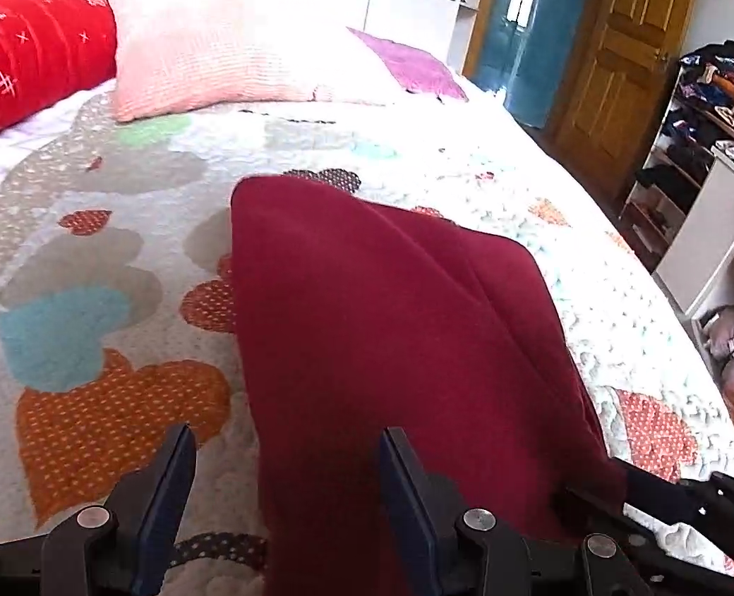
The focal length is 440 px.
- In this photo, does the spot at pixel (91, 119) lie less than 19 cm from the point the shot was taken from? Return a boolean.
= False
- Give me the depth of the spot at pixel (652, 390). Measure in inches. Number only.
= 11.6
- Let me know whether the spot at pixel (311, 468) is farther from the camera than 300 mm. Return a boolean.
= False
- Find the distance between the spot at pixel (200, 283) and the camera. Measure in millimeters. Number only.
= 267
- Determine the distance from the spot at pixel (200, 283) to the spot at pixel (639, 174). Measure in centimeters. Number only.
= 245.4
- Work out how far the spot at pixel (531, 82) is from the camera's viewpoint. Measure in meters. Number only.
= 2.908
